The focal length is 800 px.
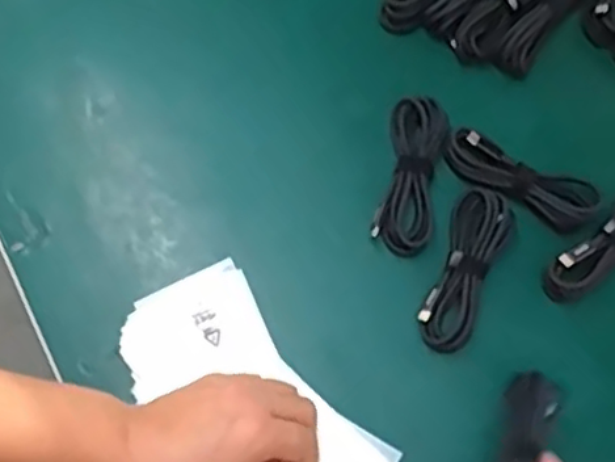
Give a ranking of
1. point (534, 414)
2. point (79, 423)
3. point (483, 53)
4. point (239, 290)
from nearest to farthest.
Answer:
1. point (79, 423)
2. point (534, 414)
3. point (239, 290)
4. point (483, 53)

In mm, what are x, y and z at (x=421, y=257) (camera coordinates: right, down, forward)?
(78, 18, 548)

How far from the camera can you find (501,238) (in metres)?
0.54

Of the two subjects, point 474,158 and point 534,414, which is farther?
point 474,158

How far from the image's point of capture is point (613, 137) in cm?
57.8

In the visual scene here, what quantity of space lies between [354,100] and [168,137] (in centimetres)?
13.8

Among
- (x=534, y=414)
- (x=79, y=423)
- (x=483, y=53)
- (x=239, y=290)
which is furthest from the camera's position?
(x=483, y=53)

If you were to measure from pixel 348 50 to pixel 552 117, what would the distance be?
0.519 feet

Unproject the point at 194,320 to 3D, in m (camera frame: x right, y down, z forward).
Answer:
(-0.073, 0.058, 0.521)

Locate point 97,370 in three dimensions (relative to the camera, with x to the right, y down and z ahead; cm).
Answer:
(-13.6, 9.1, 52.0)

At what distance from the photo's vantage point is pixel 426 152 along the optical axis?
55.0cm

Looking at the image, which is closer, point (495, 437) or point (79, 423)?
point (79, 423)

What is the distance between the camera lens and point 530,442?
45.4 centimetres

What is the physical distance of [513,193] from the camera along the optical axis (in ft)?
1.80

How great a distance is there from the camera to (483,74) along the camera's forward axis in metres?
0.60

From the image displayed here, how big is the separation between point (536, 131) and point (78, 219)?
1.084 feet

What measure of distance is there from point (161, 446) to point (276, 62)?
0.998 feet

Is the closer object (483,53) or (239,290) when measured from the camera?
(239,290)

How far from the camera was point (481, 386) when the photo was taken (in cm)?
51.9

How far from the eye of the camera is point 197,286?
0.53 metres

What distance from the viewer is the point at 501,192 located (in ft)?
1.80

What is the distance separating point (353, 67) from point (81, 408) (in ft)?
1.05

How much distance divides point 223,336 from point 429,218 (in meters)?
0.16
